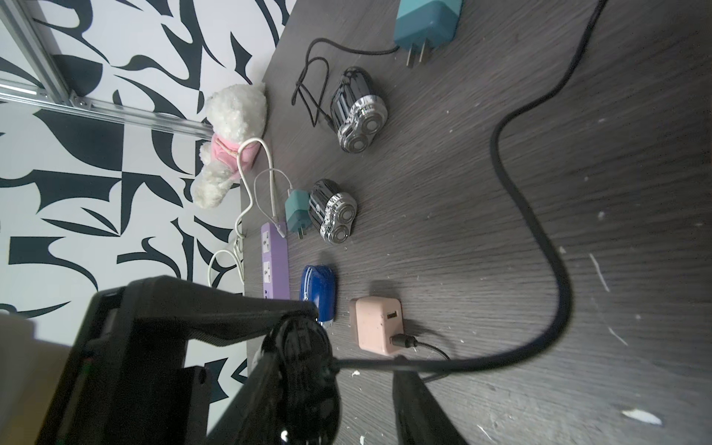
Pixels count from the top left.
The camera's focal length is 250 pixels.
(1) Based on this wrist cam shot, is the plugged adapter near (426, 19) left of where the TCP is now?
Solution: Nope
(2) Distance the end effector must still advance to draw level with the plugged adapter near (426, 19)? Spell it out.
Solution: Fifteen centimetres
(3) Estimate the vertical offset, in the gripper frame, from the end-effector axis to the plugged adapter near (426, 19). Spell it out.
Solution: Thirteen centimetres up
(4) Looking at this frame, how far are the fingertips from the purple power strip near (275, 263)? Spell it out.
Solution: Thirty-five centimetres
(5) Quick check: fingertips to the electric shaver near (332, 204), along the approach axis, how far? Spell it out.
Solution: Seventeen centimetres
